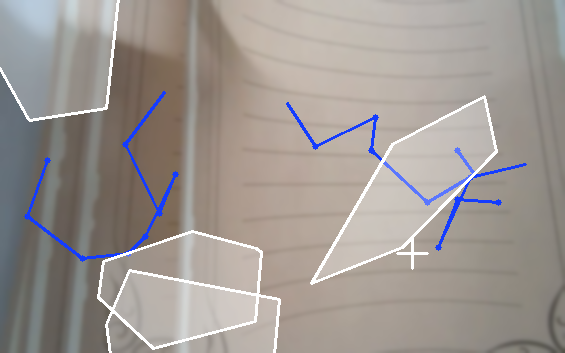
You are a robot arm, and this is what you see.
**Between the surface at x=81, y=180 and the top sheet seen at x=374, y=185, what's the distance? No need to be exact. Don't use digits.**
Eleven centimetres.

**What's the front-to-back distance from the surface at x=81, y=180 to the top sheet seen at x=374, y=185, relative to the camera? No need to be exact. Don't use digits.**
Four centimetres.

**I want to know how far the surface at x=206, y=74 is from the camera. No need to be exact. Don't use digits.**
Twelve centimetres.

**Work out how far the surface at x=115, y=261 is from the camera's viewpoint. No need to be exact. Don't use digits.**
Ten centimetres.

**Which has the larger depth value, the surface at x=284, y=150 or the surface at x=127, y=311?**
The surface at x=284, y=150.

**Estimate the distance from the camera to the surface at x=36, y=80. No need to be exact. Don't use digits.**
Nine centimetres.

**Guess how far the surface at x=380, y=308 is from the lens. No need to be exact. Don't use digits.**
Fourteen centimetres.

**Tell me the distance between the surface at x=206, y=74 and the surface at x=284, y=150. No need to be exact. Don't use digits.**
Four centimetres.

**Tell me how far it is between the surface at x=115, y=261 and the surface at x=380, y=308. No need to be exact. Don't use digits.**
Ten centimetres.

